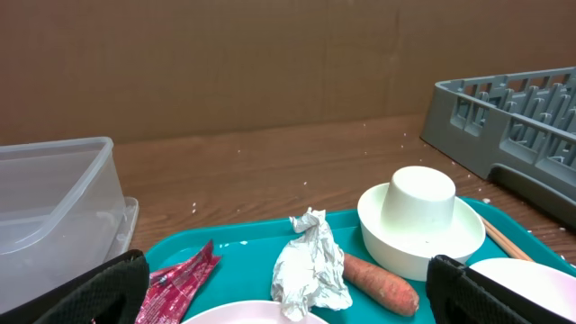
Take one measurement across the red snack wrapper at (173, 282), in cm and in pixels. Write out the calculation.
True size ≈ 4.1 cm
Opposite edges: (156, 271), (193, 295)
Apparent size = √((193 - 156)² + (295 - 271)²) = 44 px
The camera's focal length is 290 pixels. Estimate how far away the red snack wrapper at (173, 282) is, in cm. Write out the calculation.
Depth = focal length × true size / apparent size = 290 × 4.1 / 44 = 27.0 cm
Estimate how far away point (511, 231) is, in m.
0.322
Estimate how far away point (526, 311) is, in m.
0.060
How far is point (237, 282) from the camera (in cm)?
28.8
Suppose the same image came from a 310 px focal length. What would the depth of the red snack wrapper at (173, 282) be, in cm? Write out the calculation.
Depth = focal length × true size / apparent size = 310 × 4.1 / 44 = 28.9 cm
